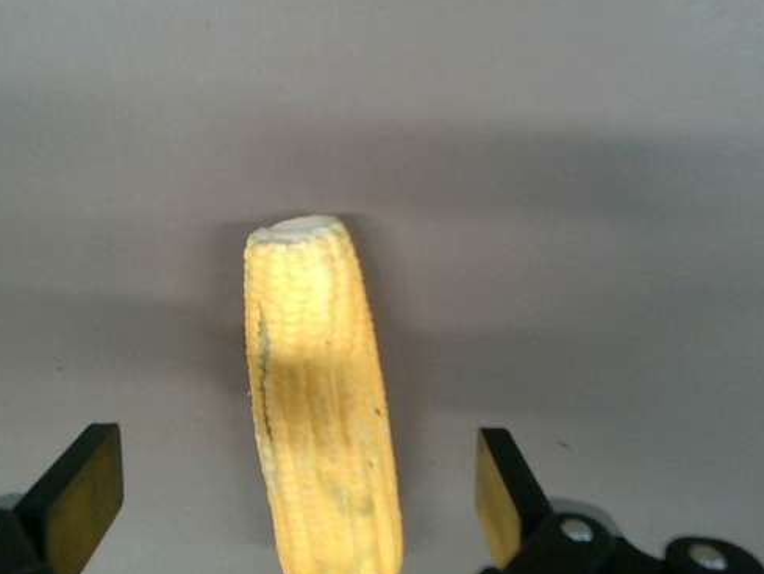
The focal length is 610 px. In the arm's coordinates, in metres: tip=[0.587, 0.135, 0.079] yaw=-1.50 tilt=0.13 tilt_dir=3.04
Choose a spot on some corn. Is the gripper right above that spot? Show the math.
Corn: pixel (317, 391)
Spot straight below the gripper: (313, 372)
Error right in the image ≈ 0.001 m
Error up in the image ≈ -0.007 m
Image right, in the arm's axes = (cos(yaw), sin(yaw)) = (cos(-1.50), sin(-1.50)) = (0.071, -0.997)
Image up, in the arm's axes = (-sin(yaw), cos(yaw)) = (0.997, 0.071)
Move = error right × image right + error up × image up = 0.001 × (0.071, -0.997) + (-0.007) × (0.997, 0.071) = (-0.007, -0.001) m
Goal = tip + move = (0.587, 0.135) + (-0.007, -0.001) = (0.580, 0.134) m
Length of the move = √((-0.007)² + (-0.001)²) = 0.007 m
Lined up (within 0.02 m)? 0.007 < 0.02, so yes
